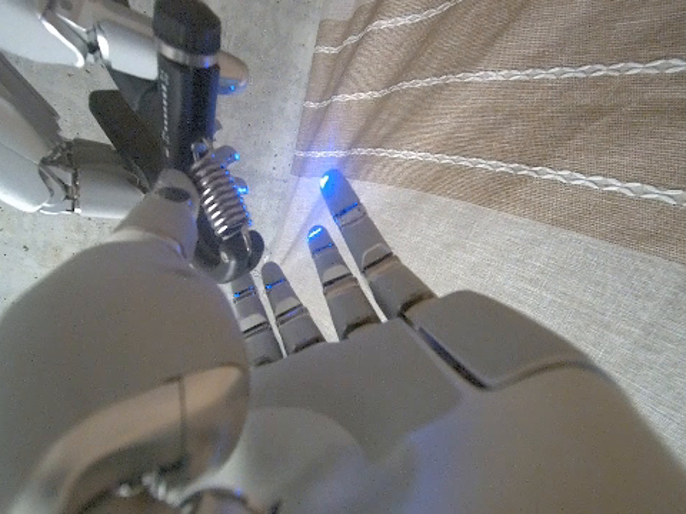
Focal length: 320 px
Operator: What's the camera's distance to the spot at pixel [339, 304]?
Robot: Roughly 11.6 centimeters
Operator: dist the spot at pixel [578, 150] to the spot at pixel [267, 124]?
Robot: Roughly 64.9 centimeters
Operator: how far is it the spot at pixel [395, 106] to the spot at pixel [339, 22]
Robot: Roughly 26.0 centimeters
Operator: Where along the depth axis is the spot at pixel [267, 124], counting from the camera?
Robot: Roughly 81.3 centimeters
Operator: Depth of the spot at pixel [578, 150] from the viewer?
Robot: Roughly 39.8 centimeters
Operator: Let me know the depth of the spot at pixel [653, 210].
Robot: Roughly 35.4 centimeters
Operator: Which one's nearer, the spot at pixel [339, 22] or the spot at pixel [593, 34]?
Robot: The spot at pixel [593, 34]
Operator: Give me the range from the camera to the spot at pixel [395, 106].
Robot: Roughly 58.5 centimeters
